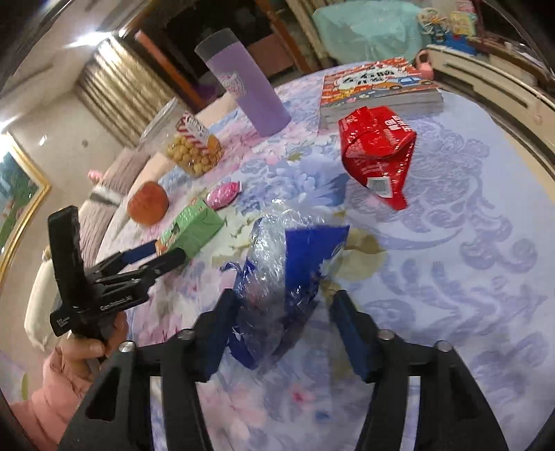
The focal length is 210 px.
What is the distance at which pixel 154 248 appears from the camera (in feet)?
0.816

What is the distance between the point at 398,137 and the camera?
0.361 feet

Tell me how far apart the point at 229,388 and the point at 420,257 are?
0.155 m

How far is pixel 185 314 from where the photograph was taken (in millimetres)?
186

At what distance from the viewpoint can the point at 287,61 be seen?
2513 mm

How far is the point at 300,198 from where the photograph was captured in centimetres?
18.9

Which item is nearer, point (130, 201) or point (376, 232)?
point (376, 232)

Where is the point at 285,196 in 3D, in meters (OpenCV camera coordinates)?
(0.003, -0.039, 0.202)

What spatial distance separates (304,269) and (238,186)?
0.589 feet

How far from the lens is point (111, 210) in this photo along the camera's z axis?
5.102 feet

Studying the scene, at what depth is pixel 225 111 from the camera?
1.368 metres

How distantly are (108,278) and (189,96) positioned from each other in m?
2.784

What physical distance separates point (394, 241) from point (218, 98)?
368.7 cm

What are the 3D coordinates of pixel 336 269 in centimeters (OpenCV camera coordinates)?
(3.5, 2.0, 13.3)

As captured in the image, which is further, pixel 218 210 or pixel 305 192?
pixel 218 210

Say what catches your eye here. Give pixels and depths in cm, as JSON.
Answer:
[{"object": "blue plastic wrapper", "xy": [284, 277], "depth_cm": 11.3}]

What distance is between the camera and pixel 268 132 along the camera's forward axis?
0.315m

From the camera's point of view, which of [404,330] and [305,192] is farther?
[305,192]
